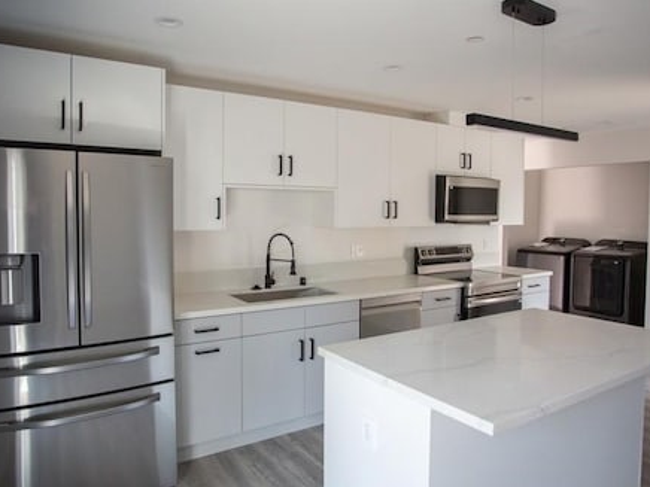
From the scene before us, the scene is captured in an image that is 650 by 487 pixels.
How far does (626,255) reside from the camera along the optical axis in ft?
18.2

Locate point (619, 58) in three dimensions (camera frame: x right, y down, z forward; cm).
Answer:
(171, -108, 294)

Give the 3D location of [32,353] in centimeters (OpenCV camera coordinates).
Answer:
(-131, 49, 222)

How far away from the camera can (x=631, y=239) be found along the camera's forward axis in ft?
20.5

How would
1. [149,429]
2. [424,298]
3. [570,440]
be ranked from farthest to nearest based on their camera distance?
1. [424,298]
2. [149,429]
3. [570,440]

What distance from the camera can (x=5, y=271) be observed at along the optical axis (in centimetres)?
220

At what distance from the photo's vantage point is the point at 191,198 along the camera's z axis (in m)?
3.06

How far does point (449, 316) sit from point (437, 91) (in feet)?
5.67

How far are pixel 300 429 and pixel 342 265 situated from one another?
1.33m

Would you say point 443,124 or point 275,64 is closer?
point 275,64

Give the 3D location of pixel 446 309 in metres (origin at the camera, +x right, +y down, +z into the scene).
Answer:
(0.94, 0.51, 3.94)

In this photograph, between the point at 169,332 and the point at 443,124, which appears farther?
the point at 443,124

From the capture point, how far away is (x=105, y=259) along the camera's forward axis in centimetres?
235

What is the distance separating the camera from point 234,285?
356cm

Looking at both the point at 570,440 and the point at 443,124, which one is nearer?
the point at 570,440

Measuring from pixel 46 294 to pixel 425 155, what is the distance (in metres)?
3.03

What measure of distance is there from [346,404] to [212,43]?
1975mm

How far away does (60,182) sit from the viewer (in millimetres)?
2218

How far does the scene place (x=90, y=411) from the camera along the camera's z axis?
2.35 m

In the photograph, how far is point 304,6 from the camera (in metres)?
2.21

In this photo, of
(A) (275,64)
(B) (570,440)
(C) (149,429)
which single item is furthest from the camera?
(A) (275,64)

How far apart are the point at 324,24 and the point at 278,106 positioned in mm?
1000

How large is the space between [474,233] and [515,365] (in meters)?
3.31
